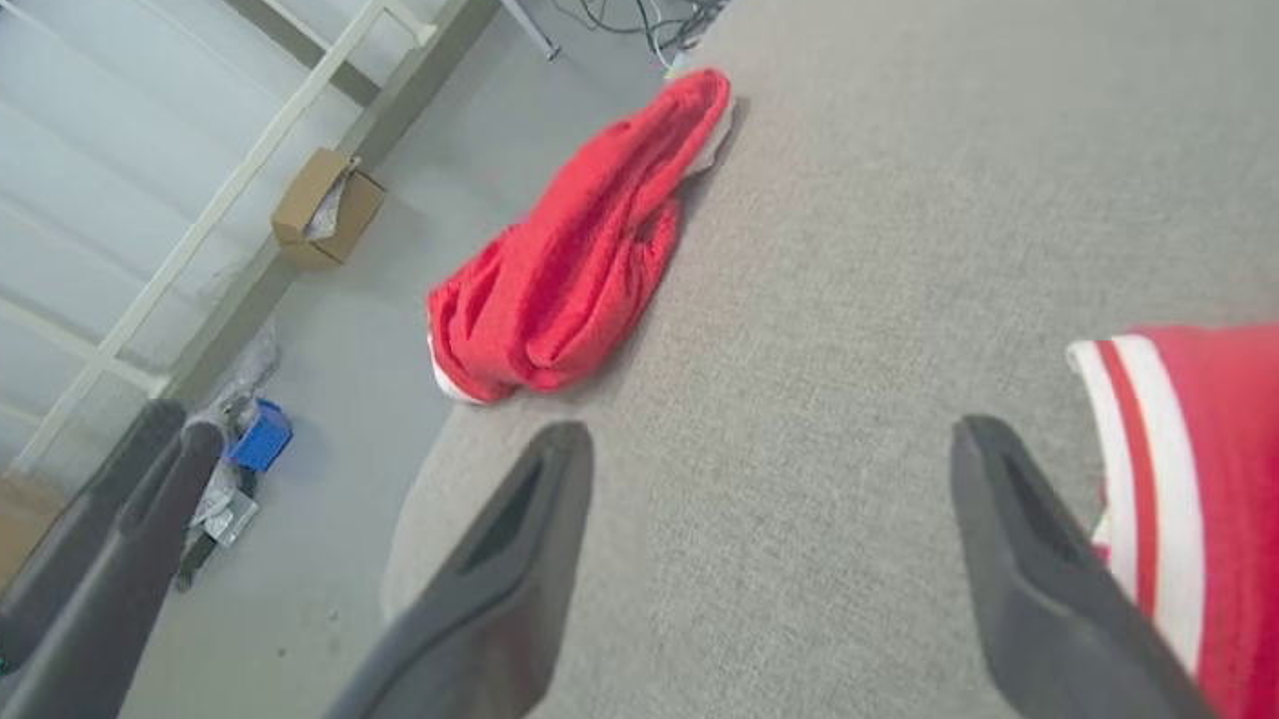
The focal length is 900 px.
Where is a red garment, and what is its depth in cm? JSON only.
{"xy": [539, 308], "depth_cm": 35.9}
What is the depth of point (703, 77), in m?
0.403
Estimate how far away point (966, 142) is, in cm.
28.4
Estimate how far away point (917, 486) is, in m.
0.228
